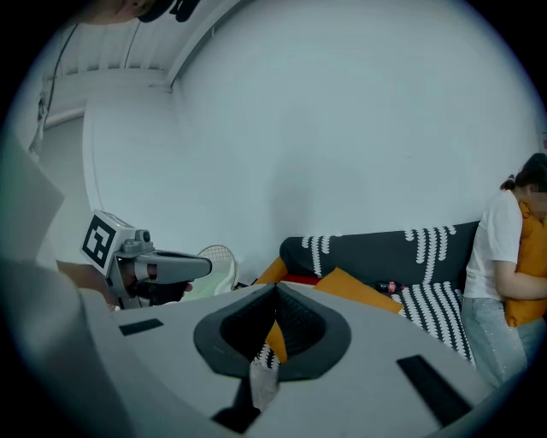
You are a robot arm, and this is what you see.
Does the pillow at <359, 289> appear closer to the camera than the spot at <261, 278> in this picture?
yes
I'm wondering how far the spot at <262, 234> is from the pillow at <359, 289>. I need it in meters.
0.755 m
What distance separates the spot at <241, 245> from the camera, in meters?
1.215 m
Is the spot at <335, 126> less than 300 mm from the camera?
no
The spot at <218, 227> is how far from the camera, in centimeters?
129.9 cm
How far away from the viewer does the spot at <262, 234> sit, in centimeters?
103.3 cm
